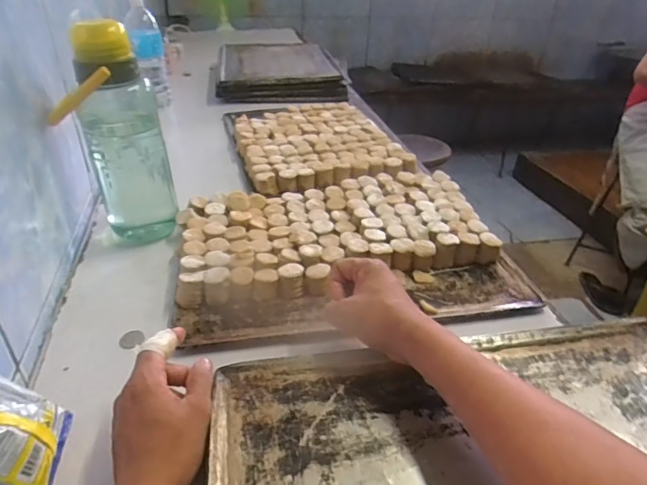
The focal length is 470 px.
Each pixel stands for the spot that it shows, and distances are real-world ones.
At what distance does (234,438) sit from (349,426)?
96mm

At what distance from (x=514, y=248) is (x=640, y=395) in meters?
2.014

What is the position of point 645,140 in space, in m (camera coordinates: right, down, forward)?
(1.126, -0.355, 1.651)

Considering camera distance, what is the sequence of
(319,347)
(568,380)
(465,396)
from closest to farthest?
(465,396), (568,380), (319,347)

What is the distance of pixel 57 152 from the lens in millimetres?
666

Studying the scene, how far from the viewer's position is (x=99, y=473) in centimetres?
41.4

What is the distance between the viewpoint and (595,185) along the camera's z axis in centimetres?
249.5

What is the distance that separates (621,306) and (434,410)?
1.812 meters

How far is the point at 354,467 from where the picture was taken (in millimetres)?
371

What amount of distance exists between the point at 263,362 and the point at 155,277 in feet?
0.875

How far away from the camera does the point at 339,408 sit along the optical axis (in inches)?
16.36

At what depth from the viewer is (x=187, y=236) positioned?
656mm

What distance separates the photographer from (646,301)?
4.438ft

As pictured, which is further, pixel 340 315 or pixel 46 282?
pixel 46 282

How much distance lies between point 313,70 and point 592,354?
1.111m

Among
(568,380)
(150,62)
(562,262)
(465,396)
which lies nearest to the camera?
(465,396)

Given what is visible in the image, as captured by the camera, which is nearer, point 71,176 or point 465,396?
point 465,396

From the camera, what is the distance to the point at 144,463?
35.1 cm

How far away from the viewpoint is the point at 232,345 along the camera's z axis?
526 millimetres

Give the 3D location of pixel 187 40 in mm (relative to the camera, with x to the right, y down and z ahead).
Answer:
(-574, -853, 2000)

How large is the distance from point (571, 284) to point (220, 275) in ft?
6.163

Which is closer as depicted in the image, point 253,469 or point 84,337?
point 253,469

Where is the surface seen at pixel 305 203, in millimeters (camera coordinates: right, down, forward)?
(-29, -62, 757)
